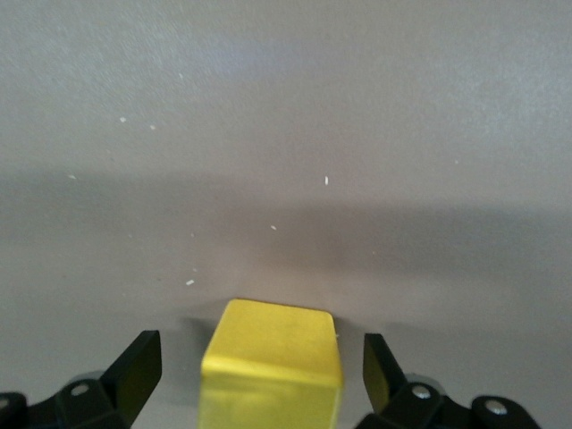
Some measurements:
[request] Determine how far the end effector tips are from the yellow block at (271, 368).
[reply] That's about 47 mm.
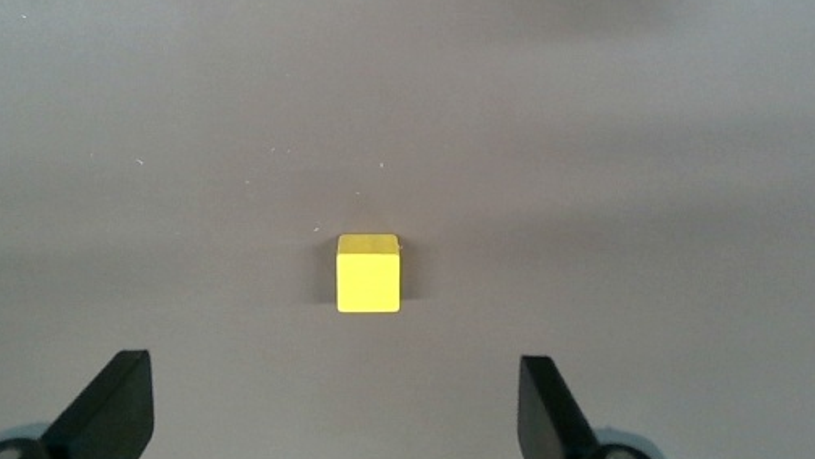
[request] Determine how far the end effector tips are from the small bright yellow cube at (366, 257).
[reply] That's about 327 mm.
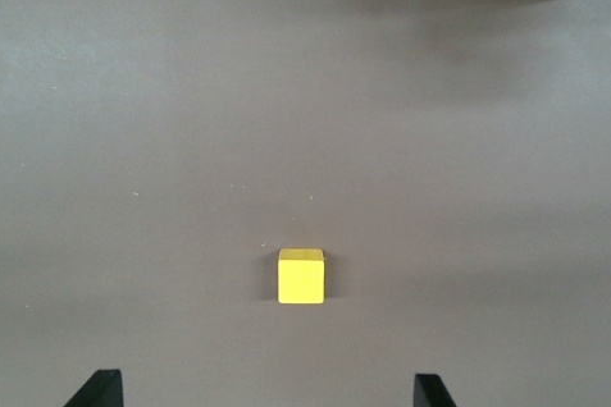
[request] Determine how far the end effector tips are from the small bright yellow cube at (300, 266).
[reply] That's about 371 mm.
